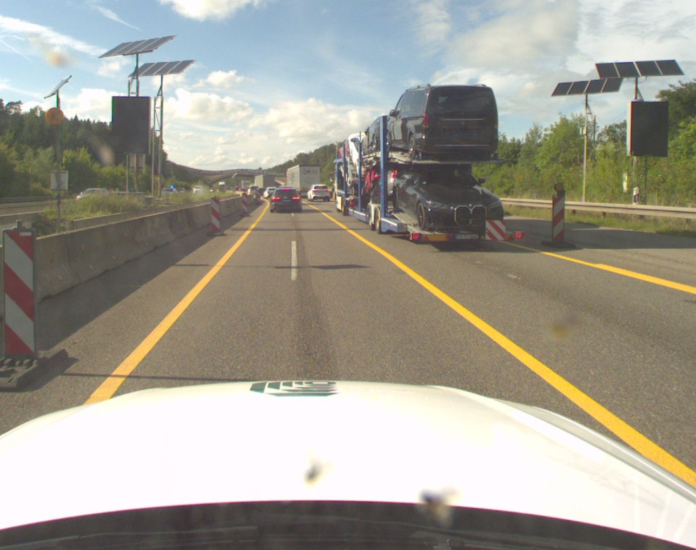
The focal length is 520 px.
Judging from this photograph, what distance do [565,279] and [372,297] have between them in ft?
10.9

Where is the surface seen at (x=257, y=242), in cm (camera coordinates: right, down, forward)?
(-249, -86, 1404)

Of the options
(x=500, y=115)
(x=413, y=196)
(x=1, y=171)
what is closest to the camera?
(x=500, y=115)

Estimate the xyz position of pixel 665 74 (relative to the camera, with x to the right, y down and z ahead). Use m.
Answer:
(11.72, -7.43, 20.12)

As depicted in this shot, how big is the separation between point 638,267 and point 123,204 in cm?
1320

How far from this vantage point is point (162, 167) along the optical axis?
21782 millimetres

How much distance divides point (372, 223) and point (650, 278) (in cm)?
1006

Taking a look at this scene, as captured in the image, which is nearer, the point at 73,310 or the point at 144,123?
the point at 73,310

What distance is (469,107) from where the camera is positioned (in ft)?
38.8

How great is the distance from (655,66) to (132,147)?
20101mm

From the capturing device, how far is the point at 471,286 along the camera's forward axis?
815 cm

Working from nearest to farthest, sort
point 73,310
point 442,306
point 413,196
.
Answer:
point 73,310 < point 442,306 < point 413,196

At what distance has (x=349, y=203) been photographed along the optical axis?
25.1 m

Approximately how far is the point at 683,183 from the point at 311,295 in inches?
1176

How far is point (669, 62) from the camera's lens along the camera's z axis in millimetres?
20778

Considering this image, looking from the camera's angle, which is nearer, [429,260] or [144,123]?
[429,260]

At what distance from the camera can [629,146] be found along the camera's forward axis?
66.7ft

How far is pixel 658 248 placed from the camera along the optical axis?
41.3 ft

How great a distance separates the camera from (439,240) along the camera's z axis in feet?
38.9

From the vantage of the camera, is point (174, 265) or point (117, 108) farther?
point (117, 108)

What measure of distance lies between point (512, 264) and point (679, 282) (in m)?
2.50

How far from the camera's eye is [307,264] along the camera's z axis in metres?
10.2

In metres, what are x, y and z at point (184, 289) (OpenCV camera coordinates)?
(-2.44, 0.22, 7.66)
